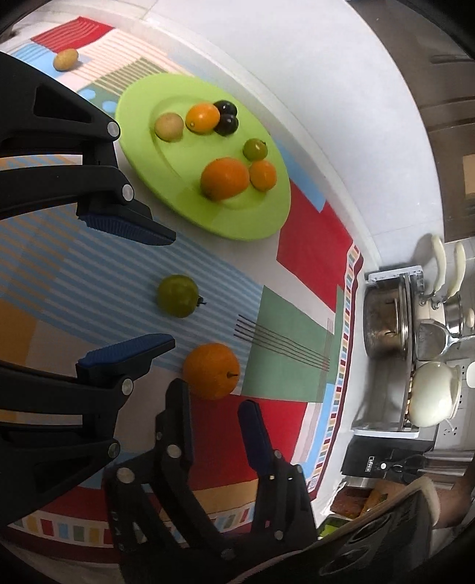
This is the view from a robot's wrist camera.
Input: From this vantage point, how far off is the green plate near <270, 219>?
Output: 22.1 centimetres
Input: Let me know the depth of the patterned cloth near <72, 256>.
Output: 11.2 centimetres
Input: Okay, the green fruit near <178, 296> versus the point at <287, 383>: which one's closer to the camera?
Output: the green fruit near <178, 296>
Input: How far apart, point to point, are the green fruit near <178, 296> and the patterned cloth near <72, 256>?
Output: 7.2 centimetres
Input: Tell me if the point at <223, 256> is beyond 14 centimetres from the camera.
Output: yes
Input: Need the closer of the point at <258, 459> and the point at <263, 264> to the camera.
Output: the point at <258, 459>
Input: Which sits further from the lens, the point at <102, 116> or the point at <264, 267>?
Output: the point at <264, 267>
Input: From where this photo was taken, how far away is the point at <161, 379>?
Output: 14.1 centimetres
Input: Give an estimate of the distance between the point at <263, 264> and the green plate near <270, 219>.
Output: 4.8 centimetres
